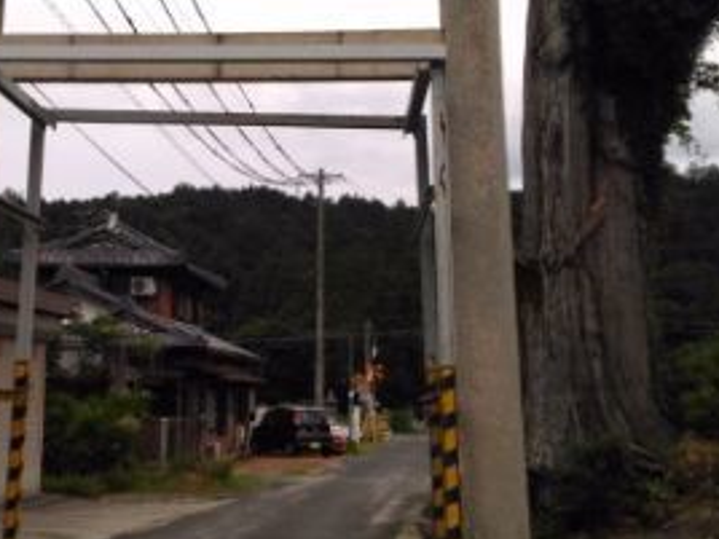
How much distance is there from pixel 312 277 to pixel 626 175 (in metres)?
62.6

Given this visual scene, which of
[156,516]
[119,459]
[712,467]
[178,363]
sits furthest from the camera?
[178,363]

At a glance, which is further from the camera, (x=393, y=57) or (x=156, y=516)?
(x=156, y=516)

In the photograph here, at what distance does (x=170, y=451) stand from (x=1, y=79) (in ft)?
70.9

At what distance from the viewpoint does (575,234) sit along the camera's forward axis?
50.2ft

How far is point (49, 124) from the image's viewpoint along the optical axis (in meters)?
12.6

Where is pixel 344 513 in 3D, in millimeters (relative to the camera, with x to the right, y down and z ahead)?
(-262, 4166, 21640)

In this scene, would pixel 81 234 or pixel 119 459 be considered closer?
pixel 119 459

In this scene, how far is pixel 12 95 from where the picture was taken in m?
11.4

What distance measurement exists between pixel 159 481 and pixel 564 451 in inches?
548

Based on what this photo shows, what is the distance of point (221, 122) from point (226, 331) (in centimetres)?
6528

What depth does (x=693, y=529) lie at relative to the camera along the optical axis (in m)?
12.6

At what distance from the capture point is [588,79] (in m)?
15.4

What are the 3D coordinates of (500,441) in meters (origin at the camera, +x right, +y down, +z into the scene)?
(1.14, 1.40, 10.48)

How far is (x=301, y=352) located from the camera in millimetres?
76969

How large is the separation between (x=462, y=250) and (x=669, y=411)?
613 centimetres

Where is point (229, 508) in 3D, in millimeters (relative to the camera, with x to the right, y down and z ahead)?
(-2303, 4222, 22246)

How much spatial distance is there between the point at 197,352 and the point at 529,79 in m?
20.7

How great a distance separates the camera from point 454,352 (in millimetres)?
10480

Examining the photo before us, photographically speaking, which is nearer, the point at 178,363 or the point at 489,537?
the point at 489,537

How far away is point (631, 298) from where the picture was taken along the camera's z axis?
50.2ft

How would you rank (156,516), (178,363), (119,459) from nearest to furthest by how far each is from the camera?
(156,516), (119,459), (178,363)

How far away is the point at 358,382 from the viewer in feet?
226
